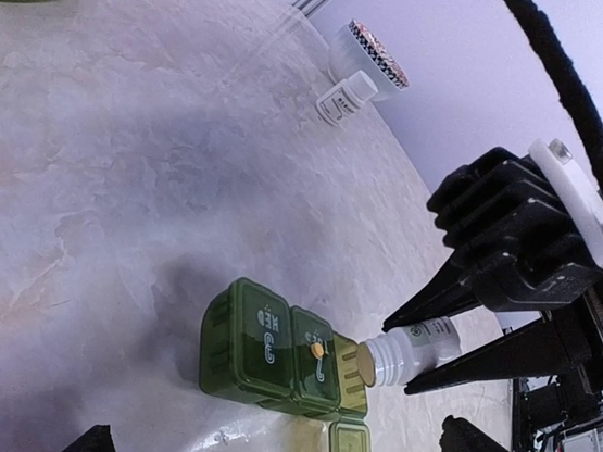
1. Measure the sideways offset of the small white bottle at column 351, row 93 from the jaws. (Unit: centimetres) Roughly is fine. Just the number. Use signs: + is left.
-8
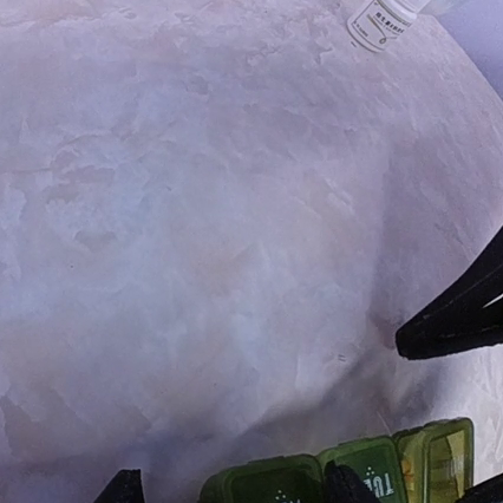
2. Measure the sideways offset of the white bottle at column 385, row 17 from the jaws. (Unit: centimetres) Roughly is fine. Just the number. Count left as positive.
-10
